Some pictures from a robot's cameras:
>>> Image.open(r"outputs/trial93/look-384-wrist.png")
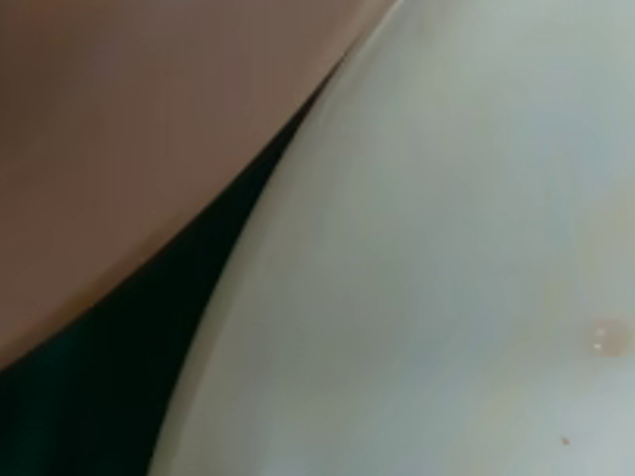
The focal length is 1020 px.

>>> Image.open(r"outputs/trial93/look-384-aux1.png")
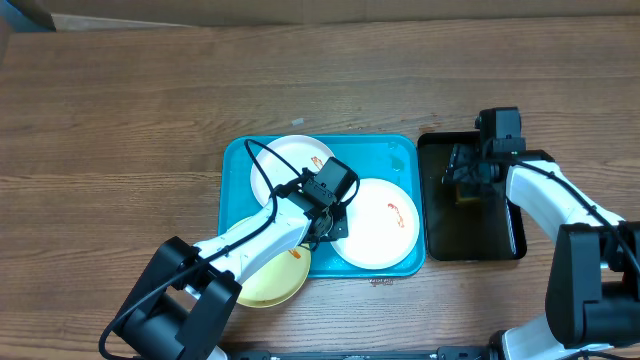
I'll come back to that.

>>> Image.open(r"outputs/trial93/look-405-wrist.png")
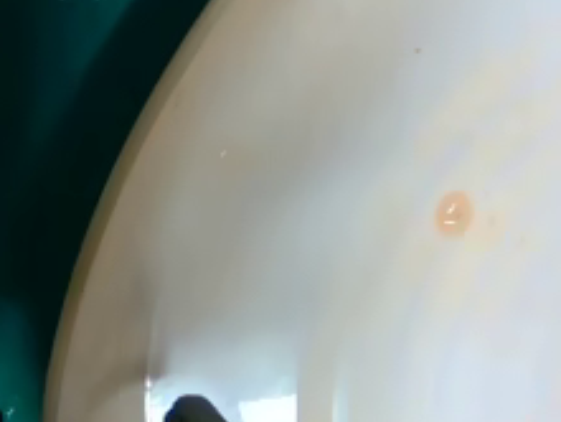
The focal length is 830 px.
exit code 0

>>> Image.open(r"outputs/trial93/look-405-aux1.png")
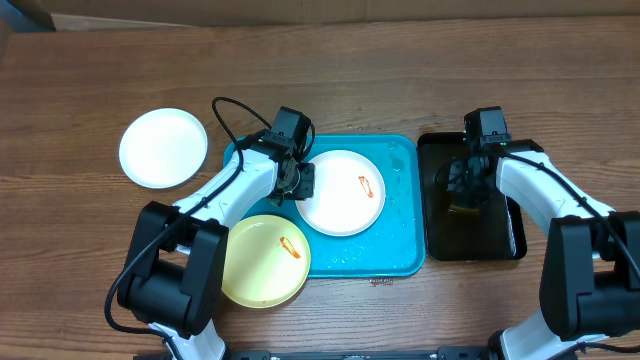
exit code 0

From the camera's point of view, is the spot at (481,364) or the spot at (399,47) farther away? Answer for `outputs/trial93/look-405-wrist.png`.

spot at (481,364)

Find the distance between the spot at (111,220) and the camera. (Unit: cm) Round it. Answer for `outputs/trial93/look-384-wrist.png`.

8

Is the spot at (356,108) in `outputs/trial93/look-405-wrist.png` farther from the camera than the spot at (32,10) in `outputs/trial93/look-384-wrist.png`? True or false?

True.

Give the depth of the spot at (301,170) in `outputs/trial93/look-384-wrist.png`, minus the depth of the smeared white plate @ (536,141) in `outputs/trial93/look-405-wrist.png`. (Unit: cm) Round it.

-3

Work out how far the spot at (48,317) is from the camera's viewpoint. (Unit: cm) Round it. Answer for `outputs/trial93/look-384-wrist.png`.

7

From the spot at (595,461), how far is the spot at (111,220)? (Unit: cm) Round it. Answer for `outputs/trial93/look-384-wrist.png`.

6

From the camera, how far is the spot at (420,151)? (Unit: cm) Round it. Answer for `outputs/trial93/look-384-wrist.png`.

9

